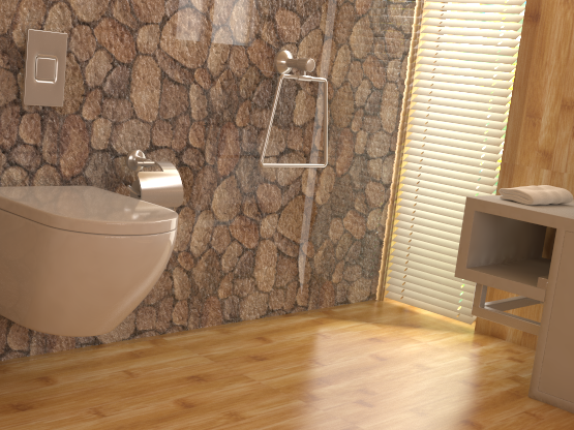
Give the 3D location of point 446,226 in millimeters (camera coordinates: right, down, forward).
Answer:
(627, 47, 3608)

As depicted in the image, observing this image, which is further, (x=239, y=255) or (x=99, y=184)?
(x=239, y=255)

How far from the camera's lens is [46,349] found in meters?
2.68

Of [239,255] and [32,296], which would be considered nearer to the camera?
[32,296]

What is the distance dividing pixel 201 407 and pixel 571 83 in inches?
68.8

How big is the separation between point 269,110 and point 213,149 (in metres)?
0.27

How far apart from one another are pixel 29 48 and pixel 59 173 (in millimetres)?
359

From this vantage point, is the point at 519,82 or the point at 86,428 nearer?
the point at 86,428

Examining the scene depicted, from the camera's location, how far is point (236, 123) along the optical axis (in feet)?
9.99

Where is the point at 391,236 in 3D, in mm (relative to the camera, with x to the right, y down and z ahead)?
(431, 88, 3782)

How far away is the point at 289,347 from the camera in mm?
3040

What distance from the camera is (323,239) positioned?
348 centimetres

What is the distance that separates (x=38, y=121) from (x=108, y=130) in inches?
9.1

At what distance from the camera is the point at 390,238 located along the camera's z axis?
12.4ft

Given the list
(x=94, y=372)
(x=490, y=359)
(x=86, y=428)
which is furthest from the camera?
(x=490, y=359)

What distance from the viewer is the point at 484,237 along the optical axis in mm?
3002

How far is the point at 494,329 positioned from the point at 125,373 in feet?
4.94

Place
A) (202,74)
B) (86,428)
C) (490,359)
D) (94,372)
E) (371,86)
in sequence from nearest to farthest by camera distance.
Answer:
(86,428), (94,372), (202,74), (490,359), (371,86)

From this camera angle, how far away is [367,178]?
3594 millimetres

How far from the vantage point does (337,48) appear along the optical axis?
3328 millimetres

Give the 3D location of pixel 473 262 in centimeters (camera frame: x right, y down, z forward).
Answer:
(61, 15, 298)

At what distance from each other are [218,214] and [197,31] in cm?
61

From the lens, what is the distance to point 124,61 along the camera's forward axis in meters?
2.68
